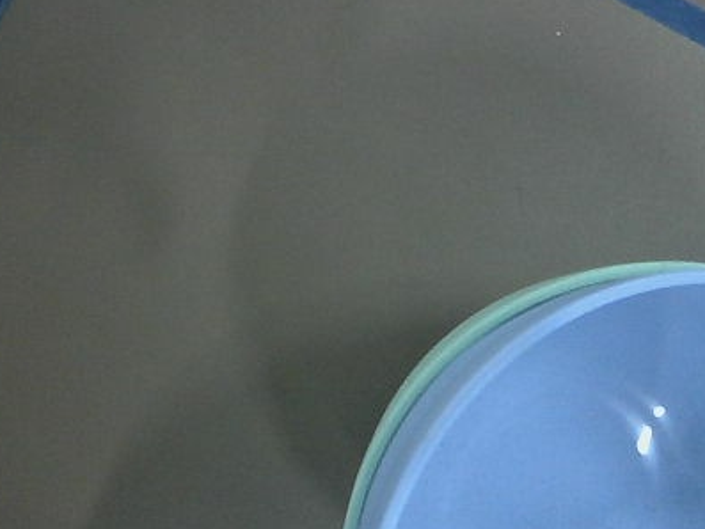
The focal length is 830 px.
> Tell me how far into the scene the surface at (521, 439) sits, measured from the camera. Tell me briefly.
It's roughly 25.4 centimetres from the lens.
> From where this photo was taken, how far away is the surface at (7, 251)? Tell me briefly.
I'd estimate 24.7 centimetres.
> What's the range from the camera to the surface at (187, 7)? Tell me briefly.
About 24.2 centimetres from the camera.
> What's the distance from my viewpoint to the surface at (269, 309)? Tell me briefly.
Estimated at 25.5 centimetres.
> Find the depth of the surface at (482, 43). Tell me briefly.
About 24.9 centimetres from the camera.
